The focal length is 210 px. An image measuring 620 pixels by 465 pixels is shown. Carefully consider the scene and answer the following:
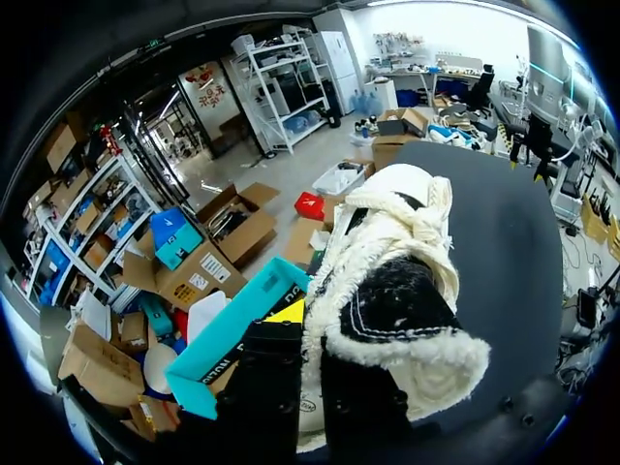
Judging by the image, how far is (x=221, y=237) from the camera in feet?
5.164

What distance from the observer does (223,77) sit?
226.6 centimetres

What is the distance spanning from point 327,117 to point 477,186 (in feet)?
10.830

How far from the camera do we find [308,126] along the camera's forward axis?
316.4 centimetres

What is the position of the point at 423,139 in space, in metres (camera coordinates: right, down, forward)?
(0.809, -0.640, 1.227)

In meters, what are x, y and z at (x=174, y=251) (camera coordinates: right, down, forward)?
(-0.812, 0.143, 1.012)

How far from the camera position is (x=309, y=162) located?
2632mm

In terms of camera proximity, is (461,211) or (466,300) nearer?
(466,300)

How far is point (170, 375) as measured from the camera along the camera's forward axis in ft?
0.802

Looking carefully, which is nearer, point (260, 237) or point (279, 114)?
point (260, 237)

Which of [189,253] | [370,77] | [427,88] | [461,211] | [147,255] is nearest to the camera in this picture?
[461,211]

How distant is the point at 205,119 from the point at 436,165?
3.013 m

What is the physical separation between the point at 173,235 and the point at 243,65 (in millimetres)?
2726

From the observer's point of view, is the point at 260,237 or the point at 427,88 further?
the point at 427,88

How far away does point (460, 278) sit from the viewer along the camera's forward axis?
351mm

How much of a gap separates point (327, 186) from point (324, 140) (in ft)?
5.721

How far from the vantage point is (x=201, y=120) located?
2.378 meters

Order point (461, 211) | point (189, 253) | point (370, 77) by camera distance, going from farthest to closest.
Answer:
point (370, 77) → point (189, 253) → point (461, 211)

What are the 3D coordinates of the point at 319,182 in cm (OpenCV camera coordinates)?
(6.0, -37.8, 170.2)

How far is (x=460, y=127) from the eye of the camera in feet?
3.359

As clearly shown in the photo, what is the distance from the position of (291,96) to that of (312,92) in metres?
0.557

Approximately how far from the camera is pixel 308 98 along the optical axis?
293.0 cm

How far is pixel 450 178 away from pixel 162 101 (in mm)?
3658
